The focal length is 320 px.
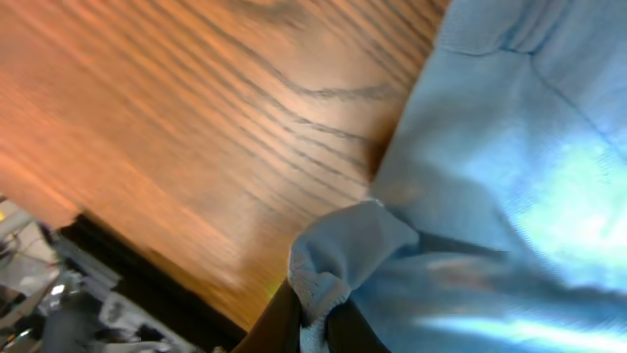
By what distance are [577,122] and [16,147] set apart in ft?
0.940

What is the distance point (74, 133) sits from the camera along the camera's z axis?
0.558 ft

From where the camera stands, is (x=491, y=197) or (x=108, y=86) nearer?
(x=491, y=197)

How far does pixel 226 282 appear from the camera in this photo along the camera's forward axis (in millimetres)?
202

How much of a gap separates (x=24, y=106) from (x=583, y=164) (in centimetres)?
25.3

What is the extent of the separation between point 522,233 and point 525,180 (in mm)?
19

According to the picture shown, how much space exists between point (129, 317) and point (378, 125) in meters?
0.228

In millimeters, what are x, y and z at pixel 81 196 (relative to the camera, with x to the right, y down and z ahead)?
(-152, 12, 206)

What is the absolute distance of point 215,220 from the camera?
170 mm

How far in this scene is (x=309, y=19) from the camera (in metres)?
0.096

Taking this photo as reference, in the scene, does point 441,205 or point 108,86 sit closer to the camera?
point 441,205

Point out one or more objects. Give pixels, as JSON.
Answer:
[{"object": "blue cloth", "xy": [337, 256]}]

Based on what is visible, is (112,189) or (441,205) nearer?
(441,205)

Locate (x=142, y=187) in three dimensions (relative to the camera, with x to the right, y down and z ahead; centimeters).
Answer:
(-9.6, 0.6, 17.6)

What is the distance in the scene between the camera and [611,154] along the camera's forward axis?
0.087 meters

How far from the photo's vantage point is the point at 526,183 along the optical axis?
0.318ft

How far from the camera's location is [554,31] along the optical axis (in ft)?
0.248

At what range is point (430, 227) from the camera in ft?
0.372
